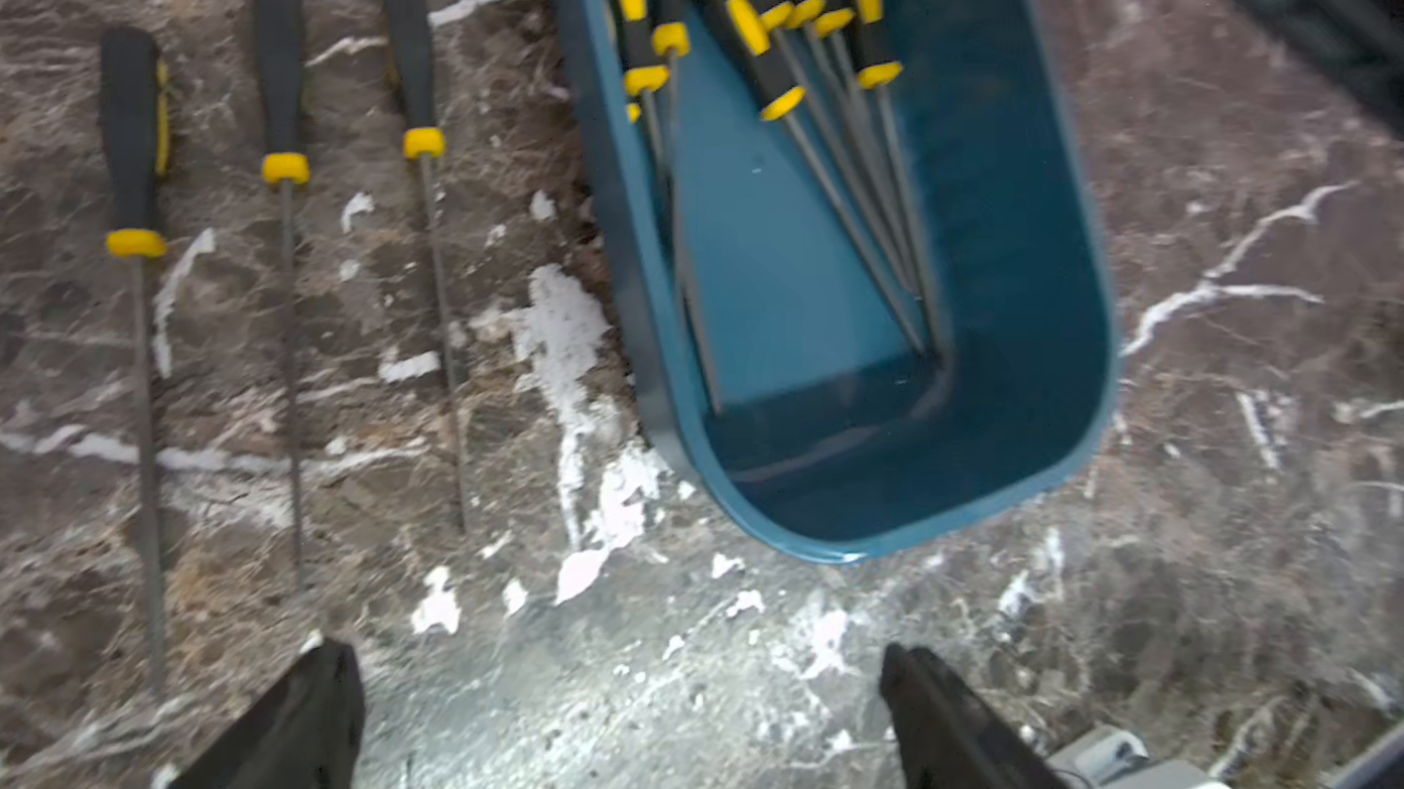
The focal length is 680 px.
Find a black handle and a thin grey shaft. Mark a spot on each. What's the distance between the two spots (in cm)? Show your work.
Black handle: pixel (132, 63), depth ~ 18.9 cm
Thin grey shaft: pixel (287, 219), depth ~ 20.4 cm
Gap in the image plane ~ 5.3 cm
Depth gap = 20.4 - 18.9 = 1.5 cm
Straight-line distance = sqrt(gap in the image plane**2 + depth gap**2) = sqrt(5.3**2 + 1.5**2) = 5.5 cm
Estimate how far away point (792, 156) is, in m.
0.273
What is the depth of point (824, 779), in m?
0.241
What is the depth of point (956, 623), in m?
0.268
